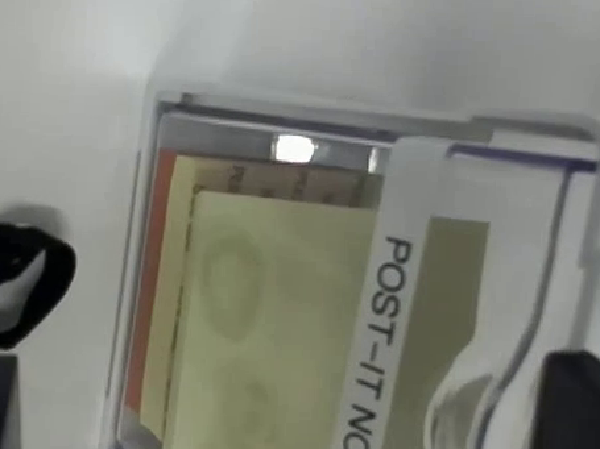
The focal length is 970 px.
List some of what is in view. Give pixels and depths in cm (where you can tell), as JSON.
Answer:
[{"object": "small black ring", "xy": [20, 282]}, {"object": "Post-it dispenser", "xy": [277, 329], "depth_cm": 21.8}]

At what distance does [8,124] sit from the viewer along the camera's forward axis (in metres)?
0.240

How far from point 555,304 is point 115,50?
13.8 centimetres

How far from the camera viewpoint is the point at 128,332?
270 mm

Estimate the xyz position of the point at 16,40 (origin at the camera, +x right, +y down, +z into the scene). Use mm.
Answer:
(-71, -47, 236)

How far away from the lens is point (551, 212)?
17.3 cm

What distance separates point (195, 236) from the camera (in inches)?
9.50

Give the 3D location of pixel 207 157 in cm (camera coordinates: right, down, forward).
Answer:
(-2.3, -1.7, 24.2)

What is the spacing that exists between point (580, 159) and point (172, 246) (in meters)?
0.113

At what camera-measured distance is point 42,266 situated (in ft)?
0.816

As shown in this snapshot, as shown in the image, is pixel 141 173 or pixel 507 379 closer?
pixel 507 379

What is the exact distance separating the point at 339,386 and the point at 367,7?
6.03 inches

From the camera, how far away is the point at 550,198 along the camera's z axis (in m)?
0.173

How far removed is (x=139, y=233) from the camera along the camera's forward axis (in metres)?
0.268

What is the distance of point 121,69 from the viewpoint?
0.852 feet

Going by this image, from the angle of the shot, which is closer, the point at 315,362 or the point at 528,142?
the point at 528,142

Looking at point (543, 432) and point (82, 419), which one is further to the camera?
point (82, 419)
